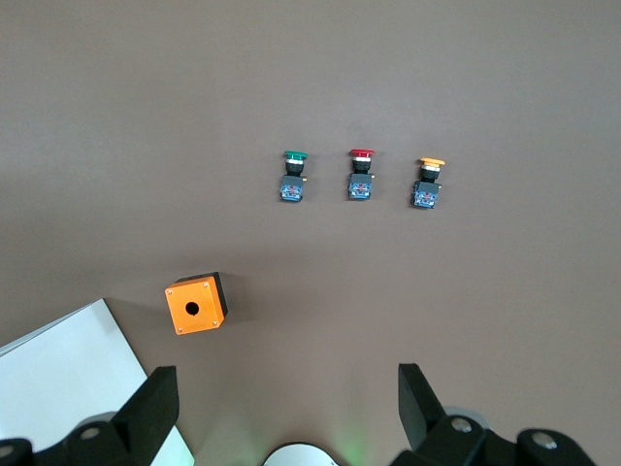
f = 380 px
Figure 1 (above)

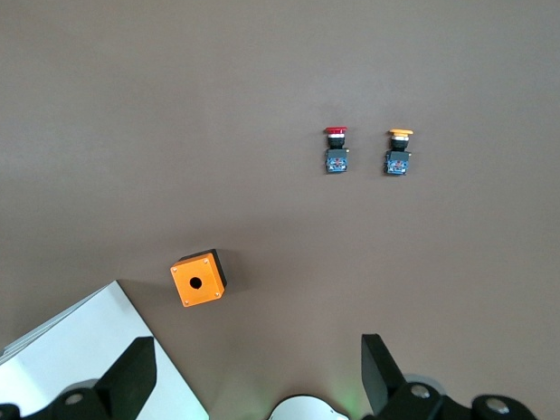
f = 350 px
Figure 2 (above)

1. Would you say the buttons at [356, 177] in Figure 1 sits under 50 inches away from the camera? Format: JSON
{"value": true}
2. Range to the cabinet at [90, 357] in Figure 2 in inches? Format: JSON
{"value_in": 20.7}
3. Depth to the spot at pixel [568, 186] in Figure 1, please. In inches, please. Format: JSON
{"value_in": 24.4}
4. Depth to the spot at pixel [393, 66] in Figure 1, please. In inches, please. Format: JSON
{"value_in": 23.3}
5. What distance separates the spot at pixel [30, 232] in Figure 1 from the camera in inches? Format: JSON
{"value_in": 25.4}
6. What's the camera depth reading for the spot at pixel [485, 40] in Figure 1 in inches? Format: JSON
{"value_in": 23.0}
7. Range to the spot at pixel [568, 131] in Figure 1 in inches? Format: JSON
{"value_in": 23.8}
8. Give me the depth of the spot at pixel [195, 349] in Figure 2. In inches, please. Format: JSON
{"value_in": 28.2}
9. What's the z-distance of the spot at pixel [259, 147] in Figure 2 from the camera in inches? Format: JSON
{"value_in": 25.2}
